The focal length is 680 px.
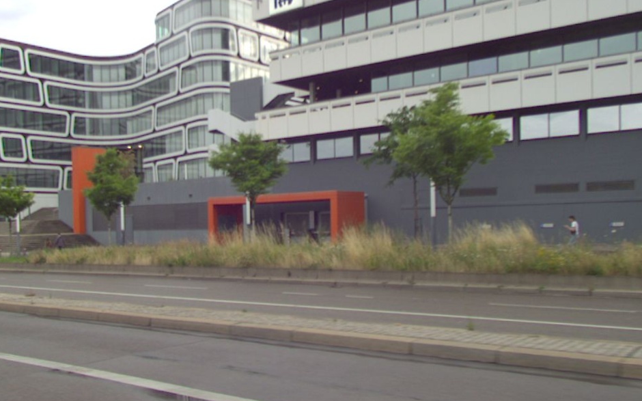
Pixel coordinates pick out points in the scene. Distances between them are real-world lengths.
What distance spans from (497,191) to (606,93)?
25.8 feet

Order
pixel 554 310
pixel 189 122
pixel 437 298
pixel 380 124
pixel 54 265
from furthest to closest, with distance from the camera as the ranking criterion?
pixel 189 122 → pixel 380 124 → pixel 54 265 → pixel 437 298 → pixel 554 310

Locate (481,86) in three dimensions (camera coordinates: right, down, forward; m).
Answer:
(9.12, -6.36, 41.15)

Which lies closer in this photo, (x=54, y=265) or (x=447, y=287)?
(x=447, y=287)

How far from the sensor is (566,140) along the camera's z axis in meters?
40.1

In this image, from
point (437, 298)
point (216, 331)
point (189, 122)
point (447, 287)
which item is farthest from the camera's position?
point (189, 122)

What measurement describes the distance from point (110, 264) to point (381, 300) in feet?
57.2

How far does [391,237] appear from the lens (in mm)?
24417

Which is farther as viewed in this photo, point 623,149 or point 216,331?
point 623,149

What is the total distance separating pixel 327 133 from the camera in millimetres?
48060

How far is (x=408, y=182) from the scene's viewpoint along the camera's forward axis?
45.3 meters

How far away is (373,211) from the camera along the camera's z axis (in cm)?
4676

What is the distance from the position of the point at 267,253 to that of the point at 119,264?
27.2 feet

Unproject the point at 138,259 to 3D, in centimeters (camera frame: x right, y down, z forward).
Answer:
(-810, 254, 2944)

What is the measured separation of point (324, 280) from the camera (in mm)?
22664

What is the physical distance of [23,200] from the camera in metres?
39.9

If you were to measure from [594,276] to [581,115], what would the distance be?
75.3ft

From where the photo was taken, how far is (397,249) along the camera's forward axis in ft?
77.9

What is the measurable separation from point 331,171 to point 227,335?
38997mm

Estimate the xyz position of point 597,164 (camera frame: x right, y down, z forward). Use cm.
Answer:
(1479, -182, 3917)

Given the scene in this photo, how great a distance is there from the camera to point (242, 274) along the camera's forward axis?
2509 centimetres

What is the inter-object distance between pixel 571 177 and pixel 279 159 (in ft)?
62.1

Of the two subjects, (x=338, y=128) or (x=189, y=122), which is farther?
(x=189, y=122)
